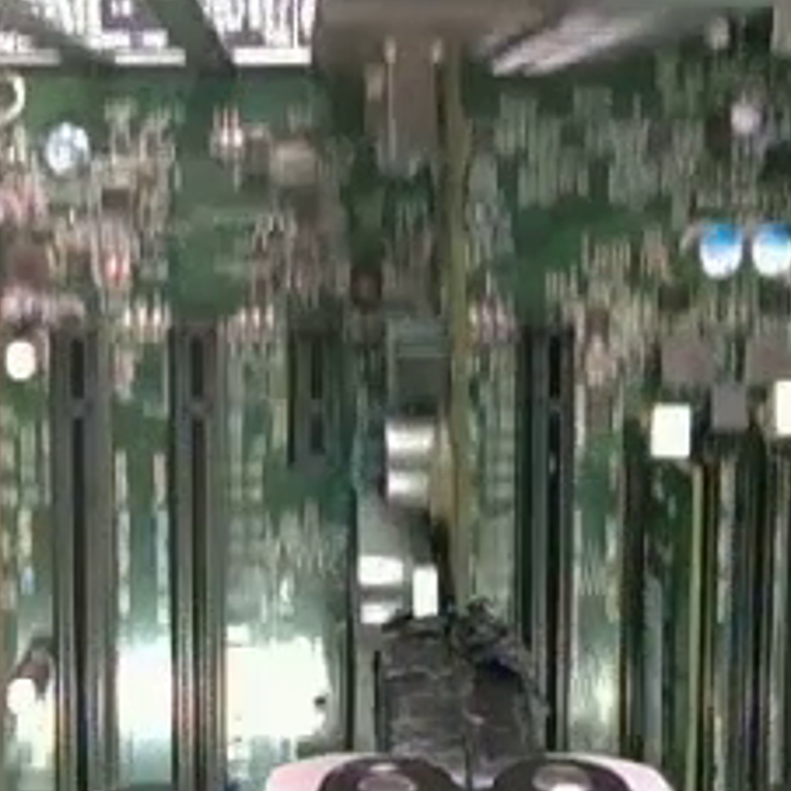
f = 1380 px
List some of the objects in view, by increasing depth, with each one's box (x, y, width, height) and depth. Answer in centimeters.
1. black plastic part: [514, 326, 64, 423]; 24.1 cm
2. black plastic part: [287, 322, 63, 147]; 24.3 cm

